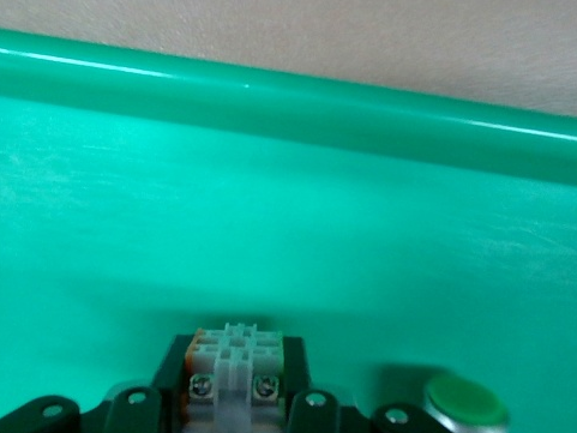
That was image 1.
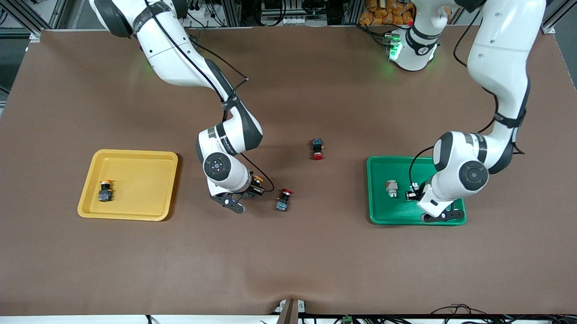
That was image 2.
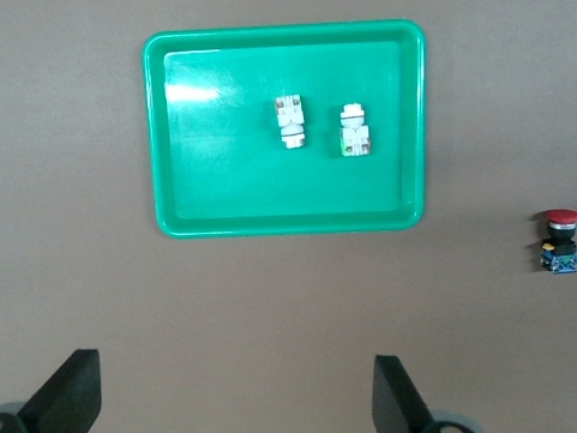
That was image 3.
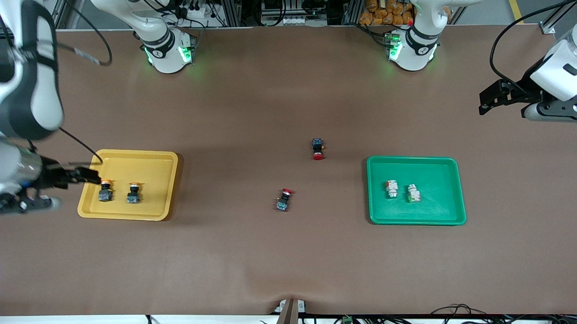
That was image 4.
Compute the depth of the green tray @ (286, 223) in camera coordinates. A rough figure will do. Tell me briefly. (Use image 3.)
Depth: 60cm.
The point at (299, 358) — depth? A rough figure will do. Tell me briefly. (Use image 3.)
It's about 66cm away.
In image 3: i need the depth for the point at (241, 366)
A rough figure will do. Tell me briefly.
Maybe 66cm.
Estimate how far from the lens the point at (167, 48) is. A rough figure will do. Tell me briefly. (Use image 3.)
I'd estimate 56cm.
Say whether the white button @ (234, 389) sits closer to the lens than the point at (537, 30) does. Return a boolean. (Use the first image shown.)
True
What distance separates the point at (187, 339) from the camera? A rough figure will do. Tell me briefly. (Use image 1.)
Roughly 16cm.
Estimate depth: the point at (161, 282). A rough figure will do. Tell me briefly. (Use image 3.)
Its depth is about 63cm.
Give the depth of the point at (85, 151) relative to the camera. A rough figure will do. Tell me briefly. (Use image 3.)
It's 59cm away.
